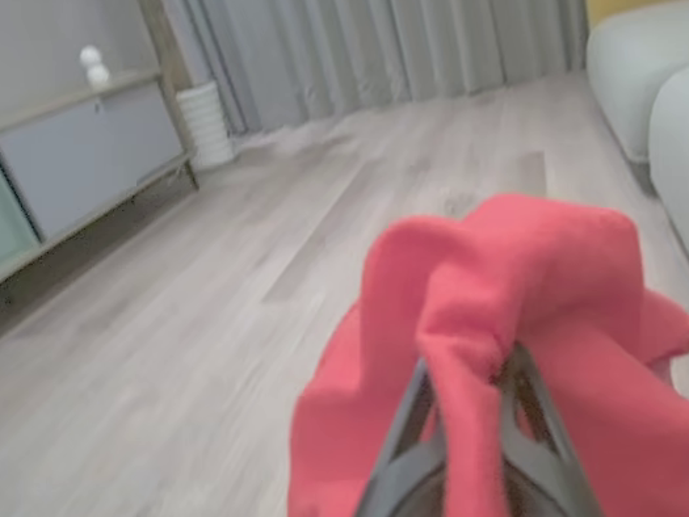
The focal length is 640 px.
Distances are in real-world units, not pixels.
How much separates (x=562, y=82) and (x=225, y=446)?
258.2 cm

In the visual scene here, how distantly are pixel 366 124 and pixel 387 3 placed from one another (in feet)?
2.194

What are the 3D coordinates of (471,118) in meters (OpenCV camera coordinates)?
(0.560, -0.614, 2.823)

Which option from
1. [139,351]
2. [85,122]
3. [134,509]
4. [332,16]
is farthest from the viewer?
[332,16]

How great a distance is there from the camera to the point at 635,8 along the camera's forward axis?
2.151 metres

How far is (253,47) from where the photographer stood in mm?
3635

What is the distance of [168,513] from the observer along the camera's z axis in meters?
1.025

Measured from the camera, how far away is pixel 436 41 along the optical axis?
3.363 meters

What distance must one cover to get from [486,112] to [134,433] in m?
2.126

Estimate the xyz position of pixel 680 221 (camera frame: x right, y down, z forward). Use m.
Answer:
(0.607, -0.072, 1.087)

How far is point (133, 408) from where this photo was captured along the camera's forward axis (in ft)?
4.414

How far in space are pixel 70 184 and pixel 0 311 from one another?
429mm

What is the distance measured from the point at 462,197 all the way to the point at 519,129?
0.704 meters

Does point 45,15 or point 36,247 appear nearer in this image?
point 36,247

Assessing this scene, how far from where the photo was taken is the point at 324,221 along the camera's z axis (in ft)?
6.786

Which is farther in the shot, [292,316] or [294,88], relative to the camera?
[294,88]

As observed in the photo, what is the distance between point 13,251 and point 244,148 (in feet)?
5.257

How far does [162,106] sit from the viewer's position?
8.867ft

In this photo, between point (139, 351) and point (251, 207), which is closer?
point (139, 351)

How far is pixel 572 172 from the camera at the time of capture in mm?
1870

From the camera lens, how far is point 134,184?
2.454 meters

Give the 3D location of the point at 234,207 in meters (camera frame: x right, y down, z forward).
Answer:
(-0.385, -0.177, 2.466)

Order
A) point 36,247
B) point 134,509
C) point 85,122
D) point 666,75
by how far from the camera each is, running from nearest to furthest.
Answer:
1. point 134,509
2. point 666,75
3. point 36,247
4. point 85,122
